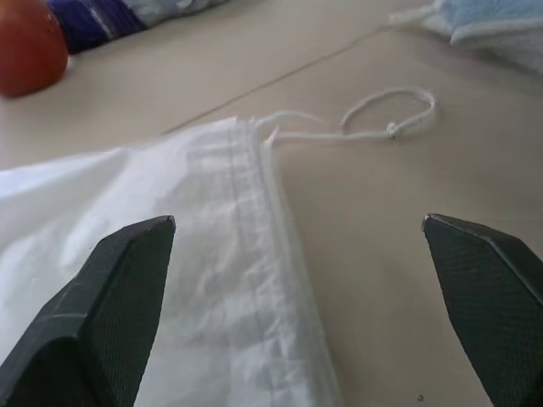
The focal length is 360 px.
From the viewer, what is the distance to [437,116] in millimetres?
221

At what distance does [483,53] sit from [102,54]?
0.330 metres

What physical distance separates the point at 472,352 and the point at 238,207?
116 millimetres

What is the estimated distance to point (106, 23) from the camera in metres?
0.333

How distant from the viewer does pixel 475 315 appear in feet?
0.256

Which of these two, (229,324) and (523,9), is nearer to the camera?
(229,324)

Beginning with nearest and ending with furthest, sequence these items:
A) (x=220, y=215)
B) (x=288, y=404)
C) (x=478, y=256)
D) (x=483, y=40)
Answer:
1. (x=478, y=256)
2. (x=288, y=404)
3. (x=220, y=215)
4. (x=483, y=40)

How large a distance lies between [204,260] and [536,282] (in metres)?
0.119

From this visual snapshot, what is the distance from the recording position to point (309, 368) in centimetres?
12.4

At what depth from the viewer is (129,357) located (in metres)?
0.069

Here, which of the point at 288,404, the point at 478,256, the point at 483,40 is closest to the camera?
the point at 478,256

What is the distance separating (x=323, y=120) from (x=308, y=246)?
0.102m

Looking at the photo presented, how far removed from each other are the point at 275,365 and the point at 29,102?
0.996ft

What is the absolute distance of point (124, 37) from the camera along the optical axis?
37.3 cm

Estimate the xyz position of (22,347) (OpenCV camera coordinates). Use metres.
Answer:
(-0.038, 0.022, 0.054)

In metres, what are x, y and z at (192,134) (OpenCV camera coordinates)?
(-0.045, -0.040, 0.211)

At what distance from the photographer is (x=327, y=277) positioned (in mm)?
150

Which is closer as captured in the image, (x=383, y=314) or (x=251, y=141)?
(x=383, y=314)

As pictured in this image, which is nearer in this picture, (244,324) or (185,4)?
(244,324)

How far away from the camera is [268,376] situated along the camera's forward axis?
12.3 centimetres

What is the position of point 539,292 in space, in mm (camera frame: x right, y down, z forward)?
(45, 15, 61)

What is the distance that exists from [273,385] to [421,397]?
0.155ft

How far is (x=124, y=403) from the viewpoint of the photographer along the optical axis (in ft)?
0.221
